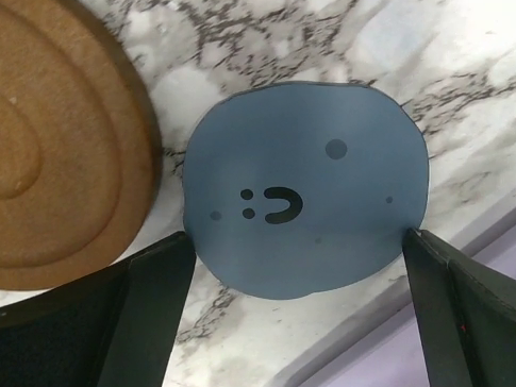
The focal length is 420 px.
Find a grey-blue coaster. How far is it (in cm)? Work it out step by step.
Position in the image: (304, 203)
Edge pixels: (183, 190), (427, 190)
Size in pixels = 427 - 183 = 244 px
Real size: about 8.2 cm
Distance = focal length * real size / size in pixels = 420 * 8.2 / 244 = 14.1 cm
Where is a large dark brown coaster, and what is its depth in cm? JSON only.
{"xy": [38, 182], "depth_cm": 13.0}
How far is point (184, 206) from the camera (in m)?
0.14
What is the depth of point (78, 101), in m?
0.12
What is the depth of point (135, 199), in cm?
13.0
